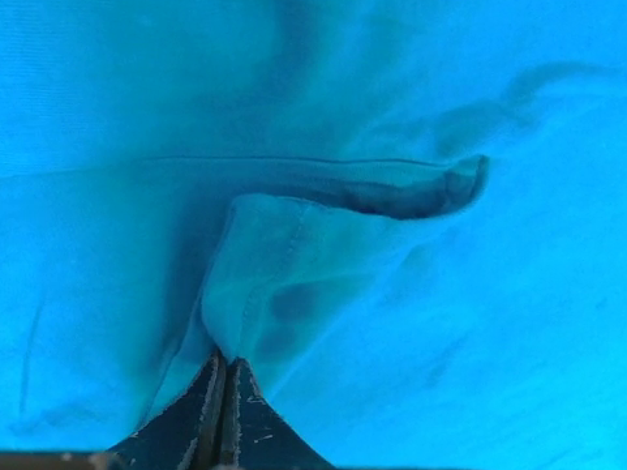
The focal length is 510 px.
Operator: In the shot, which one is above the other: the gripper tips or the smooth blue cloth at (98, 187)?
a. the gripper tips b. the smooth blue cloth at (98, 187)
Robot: b. the smooth blue cloth at (98, 187)
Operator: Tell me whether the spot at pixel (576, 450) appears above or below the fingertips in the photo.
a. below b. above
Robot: a. below
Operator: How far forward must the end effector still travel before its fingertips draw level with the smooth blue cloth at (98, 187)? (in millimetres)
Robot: 9 mm.
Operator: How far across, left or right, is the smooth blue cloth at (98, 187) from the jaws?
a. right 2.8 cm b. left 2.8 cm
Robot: b. left 2.8 cm
